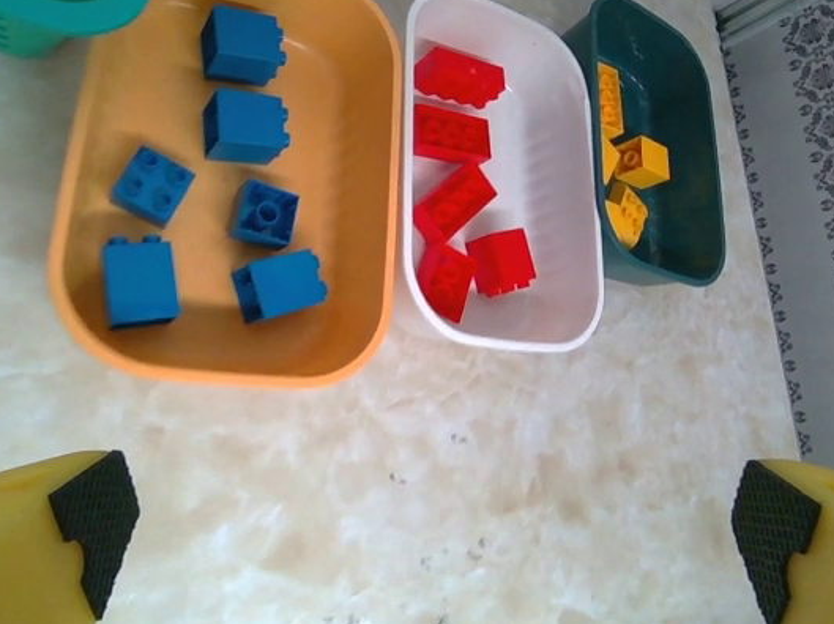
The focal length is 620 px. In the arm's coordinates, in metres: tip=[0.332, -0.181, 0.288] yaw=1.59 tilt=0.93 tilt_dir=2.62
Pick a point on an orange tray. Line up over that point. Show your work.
Orange tray: at (361, 161)
Spot straight below the gripper: (121, 461)
Offset right in the picture ≈ 0.107 m
Offset up in the picture ≈ 0.180 m
Picture right, in the arm's axes = (cos(yaw), sin(yaw)) = (cos(1.59), sin(1.59)) = (-0.019, 1.000)
Picture up, in the arm's axes = (-sin(yaw), cos(yaw)) = (-1.000, -0.019)
Move = offset right × picture right + offset up × picture up = 0.107 × (-0.019, 1.000) + 0.180 × (-1.000, -0.019) = (-0.182, 0.104) m
Target = tip + move = (0.332, -0.181) + (-0.182, 0.104) = (0.150, -0.077) m
Distance to move = √((-0.182)² + 0.104²) = 0.210 m
Lined up to begin with (within 0.02 m)? 0.210 ≥ 0.02, so no
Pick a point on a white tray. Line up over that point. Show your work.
White tray: at (566, 193)
Spot straight below the gripper: (121, 461)
Offset right in the picture ≈ 0.275 m
Offset up in the picture ≈ 0.196 m
Picture right, in the arm's axes = (cos(yaw), sin(yaw)) = (cos(1.59), sin(1.59)) = (-0.019, 1.000)
Picture up, in the arm's axes = (-sin(yaw), cos(yaw)) = (-1.000, -0.019)
Move = offset right × picture right + offset up × picture up = 0.275 × (-0.019, 1.000) + 0.196 × (-1.000, -0.019) = (-0.201, 0.271) m
Target = tip + move = (0.332, -0.181) + (-0.201, 0.271) = (0.131, 0.090) m
Distance to move = √((-0.201)² + 0.271²) = 0.337 m
Lined up to begin with (within 0.02 m)? 0.337 ≥ 0.02, so no
